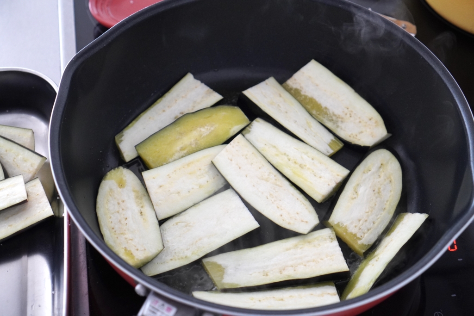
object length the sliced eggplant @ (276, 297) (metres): 0.08
